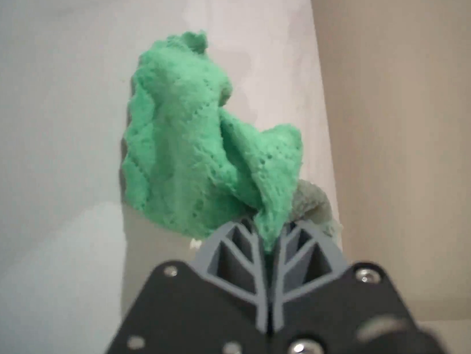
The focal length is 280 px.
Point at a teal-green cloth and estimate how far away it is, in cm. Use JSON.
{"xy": [200, 169], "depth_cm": 10.9}
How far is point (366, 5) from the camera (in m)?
0.90
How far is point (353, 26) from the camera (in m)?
0.93
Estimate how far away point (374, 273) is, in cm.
6.8
